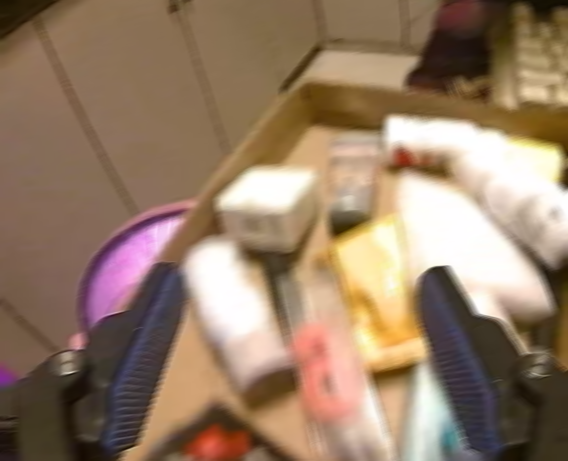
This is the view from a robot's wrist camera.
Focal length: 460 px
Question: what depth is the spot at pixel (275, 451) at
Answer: 16.4 centimetres.

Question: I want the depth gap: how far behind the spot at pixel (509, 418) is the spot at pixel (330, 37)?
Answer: 168.1 centimetres.

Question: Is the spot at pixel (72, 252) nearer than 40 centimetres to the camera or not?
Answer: No.

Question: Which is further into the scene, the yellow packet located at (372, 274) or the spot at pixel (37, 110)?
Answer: The spot at pixel (37, 110).

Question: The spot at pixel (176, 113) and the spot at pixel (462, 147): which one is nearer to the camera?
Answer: The spot at pixel (462, 147).

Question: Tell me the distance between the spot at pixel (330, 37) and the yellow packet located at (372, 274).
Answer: 174.3 centimetres.

